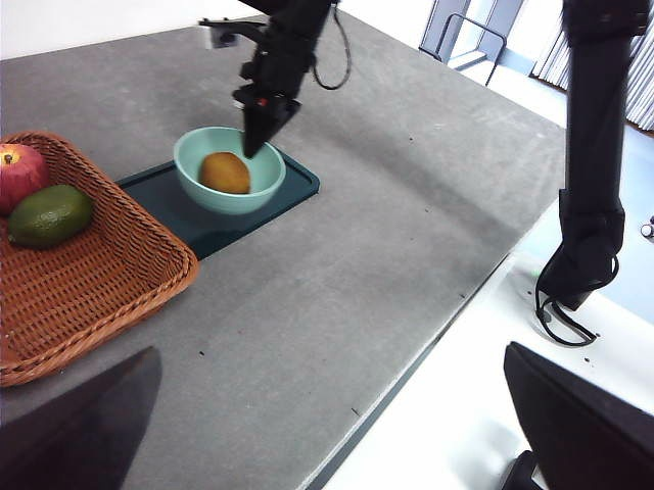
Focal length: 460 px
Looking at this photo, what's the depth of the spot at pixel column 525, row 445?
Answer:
462 millimetres.
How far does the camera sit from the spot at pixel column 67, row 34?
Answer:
790 millimetres.
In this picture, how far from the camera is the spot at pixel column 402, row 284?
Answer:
578 millimetres.
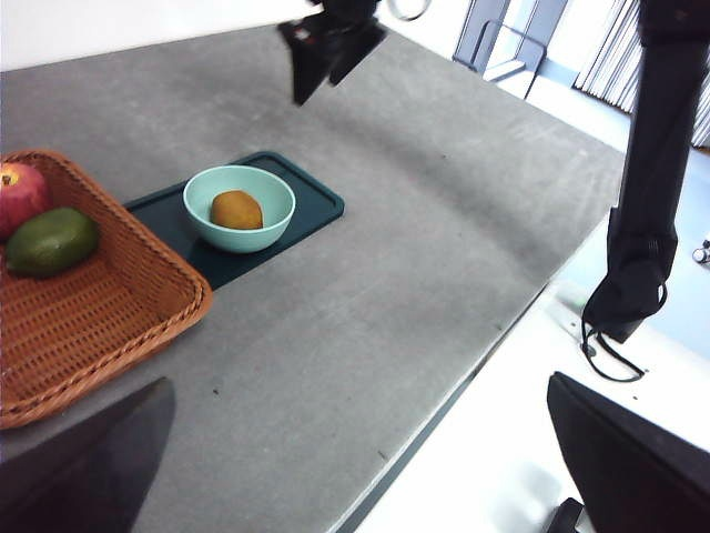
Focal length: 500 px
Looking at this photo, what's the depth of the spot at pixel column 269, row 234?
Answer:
560 millimetres.
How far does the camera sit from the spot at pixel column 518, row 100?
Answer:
1075 millimetres.
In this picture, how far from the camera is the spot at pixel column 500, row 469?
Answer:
463 millimetres.
